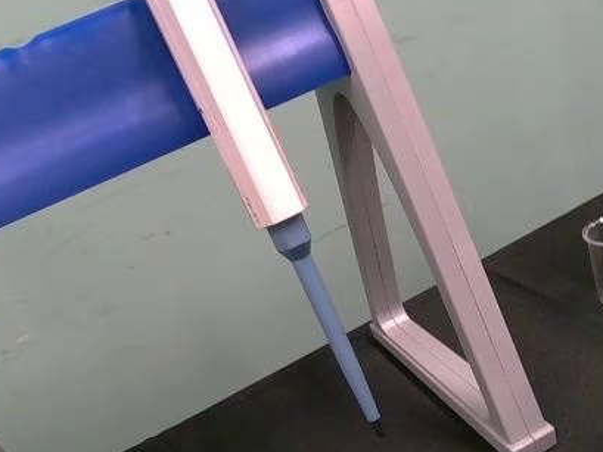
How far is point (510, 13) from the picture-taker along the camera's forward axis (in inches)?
30.62

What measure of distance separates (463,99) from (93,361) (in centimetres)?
57.0

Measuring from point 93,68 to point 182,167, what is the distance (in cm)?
42.5

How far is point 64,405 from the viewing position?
2.230ft

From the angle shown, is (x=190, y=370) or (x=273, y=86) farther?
(x=190, y=370)

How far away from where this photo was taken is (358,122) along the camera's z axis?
1.066 ft

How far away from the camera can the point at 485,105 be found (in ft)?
2.595

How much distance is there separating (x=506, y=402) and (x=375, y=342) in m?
0.146

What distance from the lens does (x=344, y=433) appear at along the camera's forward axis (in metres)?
0.348

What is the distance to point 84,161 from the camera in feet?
0.808

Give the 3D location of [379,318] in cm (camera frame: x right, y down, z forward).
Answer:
(5.3, 6.4, 40.4)

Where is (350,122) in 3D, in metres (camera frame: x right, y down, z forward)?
(0.026, -0.056, 0.326)

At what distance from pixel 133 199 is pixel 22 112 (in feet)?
1.399

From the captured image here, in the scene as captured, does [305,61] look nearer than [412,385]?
Yes

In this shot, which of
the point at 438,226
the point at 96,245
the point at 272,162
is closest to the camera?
the point at 272,162

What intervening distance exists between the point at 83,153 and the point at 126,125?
0.022m

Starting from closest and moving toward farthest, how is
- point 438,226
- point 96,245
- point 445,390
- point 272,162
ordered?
point 272,162, point 438,226, point 445,390, point 96,245

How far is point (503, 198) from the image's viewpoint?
0.828 m

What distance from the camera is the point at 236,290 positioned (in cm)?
72.0

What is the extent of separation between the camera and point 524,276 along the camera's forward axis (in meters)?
0.420

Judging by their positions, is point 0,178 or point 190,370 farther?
point 190,370

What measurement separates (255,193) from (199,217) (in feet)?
1.579

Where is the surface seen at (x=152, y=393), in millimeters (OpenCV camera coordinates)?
(-186, 210, 711)
